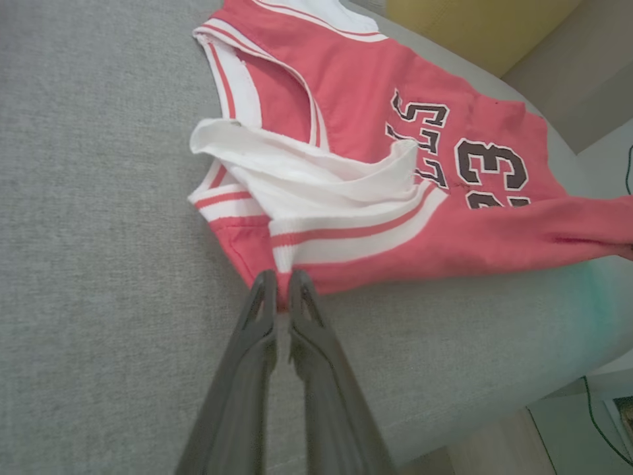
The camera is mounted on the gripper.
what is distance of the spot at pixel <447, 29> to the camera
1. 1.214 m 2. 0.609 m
2. 0.609 m

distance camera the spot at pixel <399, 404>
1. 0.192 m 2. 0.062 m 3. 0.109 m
1. 0.192 m

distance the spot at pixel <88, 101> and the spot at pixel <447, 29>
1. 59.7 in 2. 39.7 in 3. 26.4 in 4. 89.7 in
3. 26.4 in

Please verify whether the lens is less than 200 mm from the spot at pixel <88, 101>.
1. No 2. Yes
2. Yes

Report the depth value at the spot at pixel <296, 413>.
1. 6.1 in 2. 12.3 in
1. 6.1 in

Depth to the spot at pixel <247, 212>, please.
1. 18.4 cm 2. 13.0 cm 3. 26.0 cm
2. 13.0 cm

